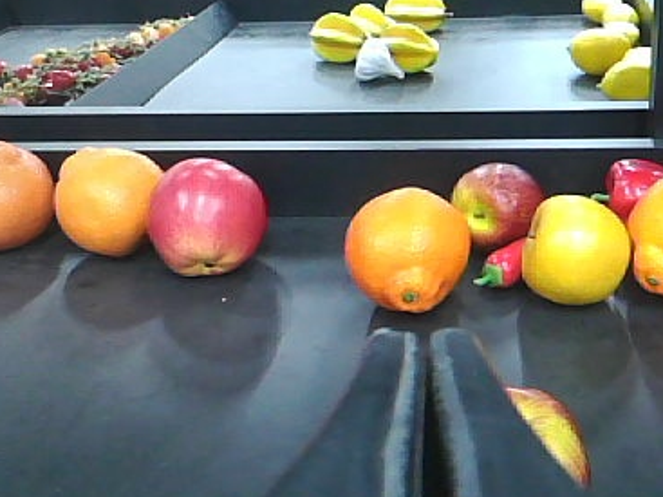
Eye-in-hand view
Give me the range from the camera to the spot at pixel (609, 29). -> 124.2 cm
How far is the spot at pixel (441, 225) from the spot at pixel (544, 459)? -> 57.6 cm
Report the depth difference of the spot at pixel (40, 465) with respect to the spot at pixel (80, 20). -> -112.3 cm
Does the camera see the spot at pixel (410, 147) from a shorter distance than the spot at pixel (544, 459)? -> no
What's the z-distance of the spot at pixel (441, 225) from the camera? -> 65.8 cm
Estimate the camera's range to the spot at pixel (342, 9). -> 157.6 cm
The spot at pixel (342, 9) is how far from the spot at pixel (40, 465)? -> 116.3 cm
